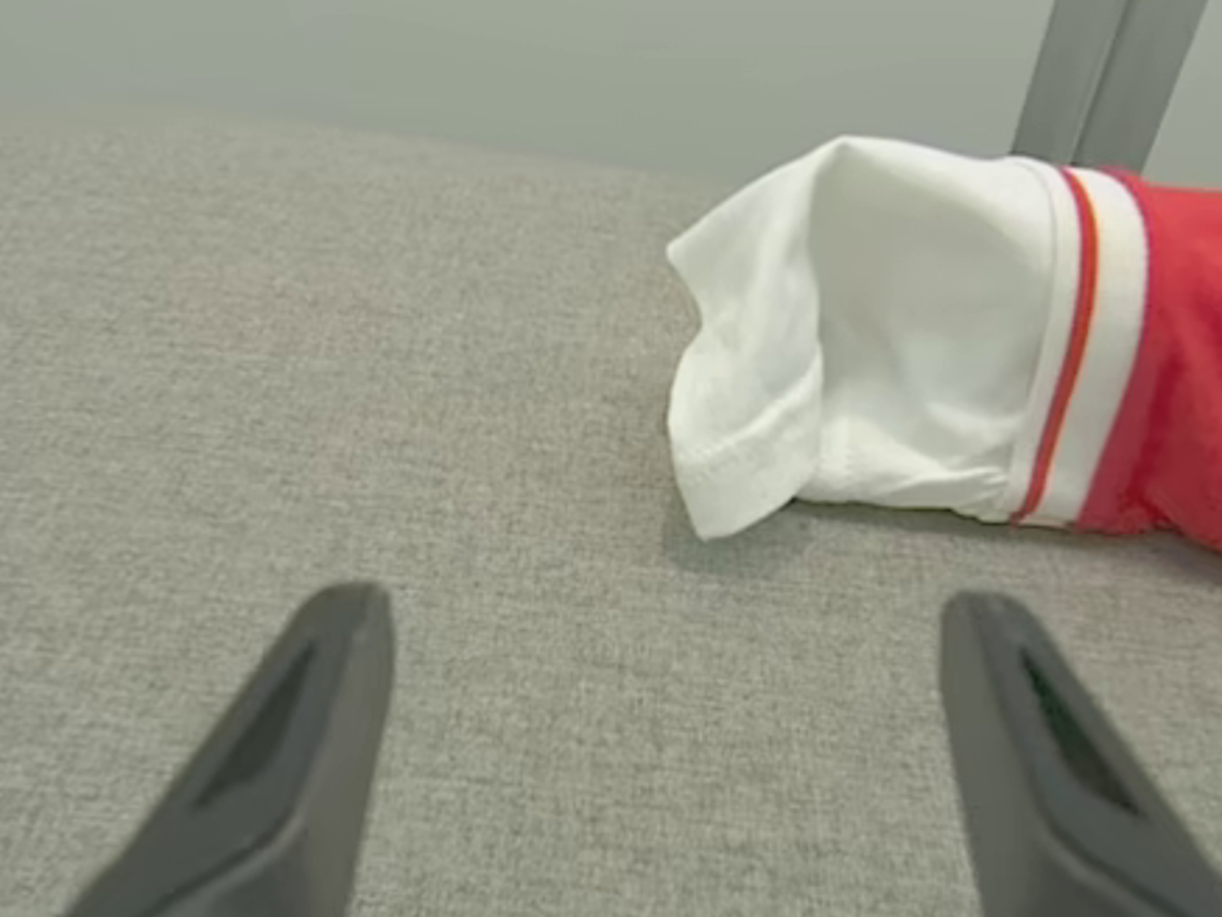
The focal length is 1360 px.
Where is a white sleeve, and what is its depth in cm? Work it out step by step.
Pixel: (904, 275)
Edge pixels: (697, 336), (1131, 336)
Size in pixels = 1131 - 697 = 434 px
Real size: about 8.1 cm
Distance = focal length * real size / size in pixels = 1360 * 8.1 / 434 = 25.4 cm
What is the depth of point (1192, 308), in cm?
25.4
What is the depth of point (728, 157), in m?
0.75
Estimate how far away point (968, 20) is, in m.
0.70
